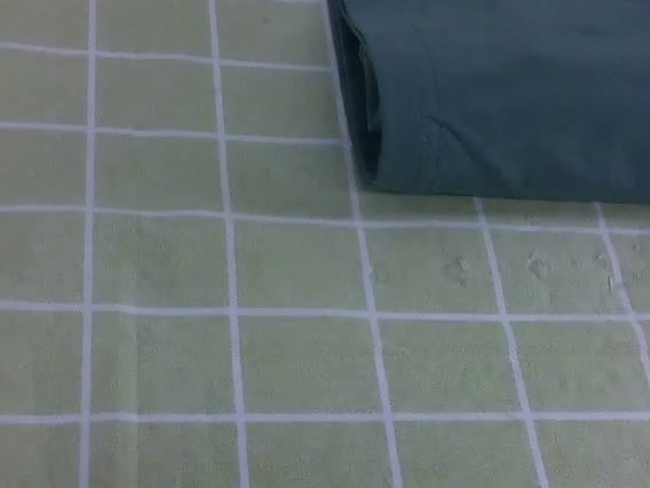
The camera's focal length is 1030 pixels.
Prompt: Along the viewing direction, how far away is point (327, 127)? Use centimetres.
Response: The camera sees point (327, 127) at a depth of 40.3 cm.

Prompt: how far away is point (592, 414) from point (55, 251)
Use centimetres.
Response: The vector from point (55, 251) to point (592, 414) has a length of 18.8 cm.

Prompt: Say whether point (592, 414) is located less than 86 cm from the camera that shot this. Write 1 for yes and 0 for no.
Response: 1

